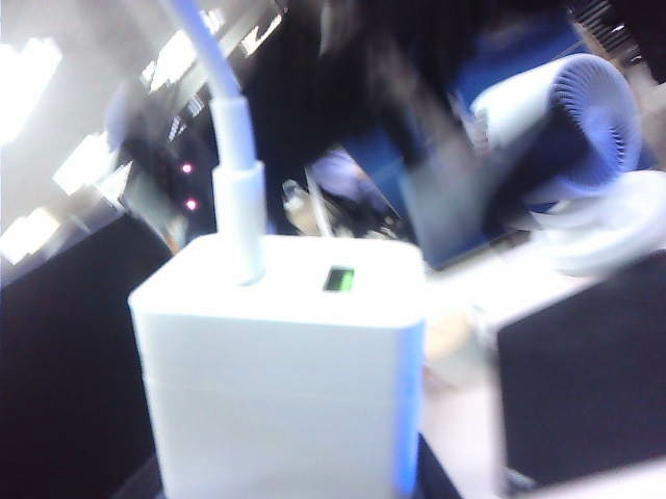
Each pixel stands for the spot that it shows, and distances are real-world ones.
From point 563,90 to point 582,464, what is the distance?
0.450m

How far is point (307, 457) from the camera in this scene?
0.074m

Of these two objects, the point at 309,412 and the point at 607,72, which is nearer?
the point at 309,412

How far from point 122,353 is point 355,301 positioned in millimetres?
429

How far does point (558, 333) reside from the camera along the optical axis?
25.49 inches

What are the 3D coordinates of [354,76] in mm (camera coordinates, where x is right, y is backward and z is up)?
(4, -163, 60)

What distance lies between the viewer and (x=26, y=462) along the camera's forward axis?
336 millimetres

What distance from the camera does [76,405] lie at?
0.382 meters

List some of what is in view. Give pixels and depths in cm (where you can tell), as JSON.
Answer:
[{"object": "white charger", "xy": [286, 364], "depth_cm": 6.8}, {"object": "thin white cable", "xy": [224, 136]}, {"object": "small greenish port", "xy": [338, 279], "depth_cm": 7.5}]

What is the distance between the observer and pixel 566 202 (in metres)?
0.701

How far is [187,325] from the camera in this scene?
0.067 m

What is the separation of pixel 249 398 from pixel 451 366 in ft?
2.098

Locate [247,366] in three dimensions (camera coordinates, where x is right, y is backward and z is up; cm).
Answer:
(-1.4, -6.9, -1.7)

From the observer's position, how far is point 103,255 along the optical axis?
1.544 ft

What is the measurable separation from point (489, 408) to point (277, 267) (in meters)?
0.614

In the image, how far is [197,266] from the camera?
0.257 feet

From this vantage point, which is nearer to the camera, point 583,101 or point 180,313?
point 180,313

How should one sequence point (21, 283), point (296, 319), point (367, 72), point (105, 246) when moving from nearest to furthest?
point (296, 319), point (367, 72), point (21, 283), point (105, 246)
